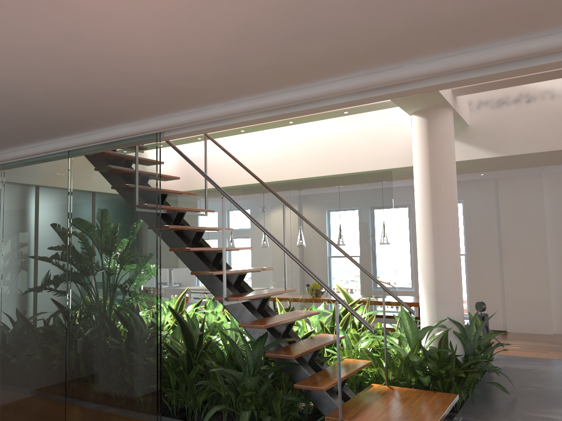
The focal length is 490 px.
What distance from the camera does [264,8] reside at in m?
1.74

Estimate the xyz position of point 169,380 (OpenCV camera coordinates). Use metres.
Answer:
(-0.80, 1.22, 3.49)

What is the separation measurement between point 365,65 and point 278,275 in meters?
3.59

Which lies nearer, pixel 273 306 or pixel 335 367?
pixel 335 367

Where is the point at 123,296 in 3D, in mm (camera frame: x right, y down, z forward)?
(-1075, 589, 3316)

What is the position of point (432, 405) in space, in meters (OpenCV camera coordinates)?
(0.91, 1.17, 2.92)

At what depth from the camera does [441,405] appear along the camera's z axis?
2911 millimetres

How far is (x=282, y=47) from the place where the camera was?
2.08 metres

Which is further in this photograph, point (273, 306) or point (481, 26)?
point (273, 306)

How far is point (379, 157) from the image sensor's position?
487cm

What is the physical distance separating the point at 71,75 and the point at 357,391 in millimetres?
3080

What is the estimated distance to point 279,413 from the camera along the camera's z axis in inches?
114

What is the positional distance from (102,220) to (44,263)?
74 cm

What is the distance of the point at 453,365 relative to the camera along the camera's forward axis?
11.0 feet

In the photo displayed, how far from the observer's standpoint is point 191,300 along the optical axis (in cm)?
621

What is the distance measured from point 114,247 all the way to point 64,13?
1.94 m

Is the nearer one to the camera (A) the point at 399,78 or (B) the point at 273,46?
(B) the point at 273,46

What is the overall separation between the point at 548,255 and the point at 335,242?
495 cm

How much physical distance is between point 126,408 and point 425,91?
2716mm

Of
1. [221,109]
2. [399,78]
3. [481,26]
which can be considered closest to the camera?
[481,26]

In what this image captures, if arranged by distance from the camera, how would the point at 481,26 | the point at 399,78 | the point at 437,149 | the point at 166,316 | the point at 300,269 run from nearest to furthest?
the point at 481,26 → the point at 399,78 → the point at 437,149 → the point at 166,316 → the point at 300,269

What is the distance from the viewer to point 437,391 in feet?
11.0

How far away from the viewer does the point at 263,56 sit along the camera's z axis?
7.11ft
